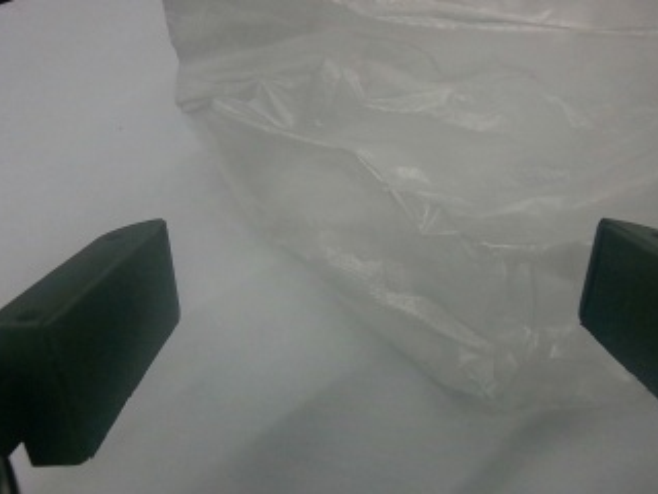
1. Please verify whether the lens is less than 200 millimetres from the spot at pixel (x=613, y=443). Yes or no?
yes
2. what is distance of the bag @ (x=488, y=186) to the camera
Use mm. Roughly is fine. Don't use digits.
one hundred fifty-six millimetres
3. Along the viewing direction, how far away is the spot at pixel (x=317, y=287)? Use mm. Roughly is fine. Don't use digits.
one hundred fifty-one millimetres
